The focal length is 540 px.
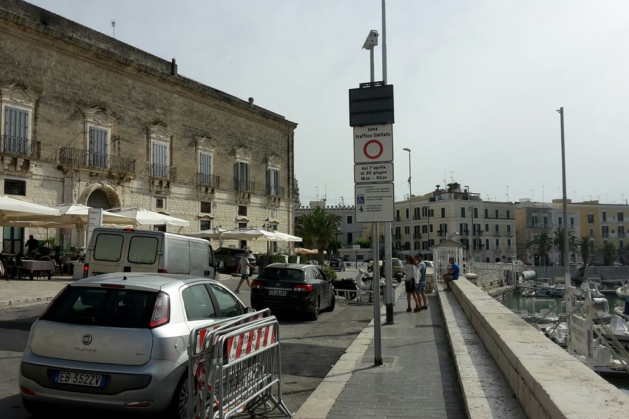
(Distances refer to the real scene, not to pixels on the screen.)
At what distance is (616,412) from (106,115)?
3137 centimetres

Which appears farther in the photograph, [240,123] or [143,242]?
[240,123]

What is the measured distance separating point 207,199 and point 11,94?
15212 mm

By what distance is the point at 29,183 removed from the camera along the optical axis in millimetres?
26375

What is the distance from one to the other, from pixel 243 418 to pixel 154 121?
102 feet

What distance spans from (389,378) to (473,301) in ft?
13.6

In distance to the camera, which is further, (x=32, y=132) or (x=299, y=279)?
(x=32, y=132)

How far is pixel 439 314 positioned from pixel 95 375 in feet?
38.5

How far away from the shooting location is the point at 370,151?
26.7 ft

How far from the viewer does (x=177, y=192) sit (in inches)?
1419

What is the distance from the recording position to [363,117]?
820 centimetres

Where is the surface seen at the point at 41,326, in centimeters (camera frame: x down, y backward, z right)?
(113, -524, -264)

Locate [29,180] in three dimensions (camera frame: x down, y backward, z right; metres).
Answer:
(-1.43, -26.41, -13.88)

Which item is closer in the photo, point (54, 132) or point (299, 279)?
point (299, 279)

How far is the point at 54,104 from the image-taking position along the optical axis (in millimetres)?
27891

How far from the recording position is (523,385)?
479 centimetres

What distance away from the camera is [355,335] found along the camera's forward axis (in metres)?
11.9

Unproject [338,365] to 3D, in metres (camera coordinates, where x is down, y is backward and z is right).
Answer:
(2.30, -7.97, 0.35)

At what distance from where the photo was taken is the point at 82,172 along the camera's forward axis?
1143 inches

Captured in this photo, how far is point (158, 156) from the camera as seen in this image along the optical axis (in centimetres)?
3466

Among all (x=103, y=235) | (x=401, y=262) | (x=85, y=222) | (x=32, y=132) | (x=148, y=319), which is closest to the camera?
(x=148, y=319)

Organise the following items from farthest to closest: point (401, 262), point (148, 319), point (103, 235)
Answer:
point (401, 262)
point (103, 235)
point (148, 319)

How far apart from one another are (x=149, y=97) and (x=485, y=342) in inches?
1200
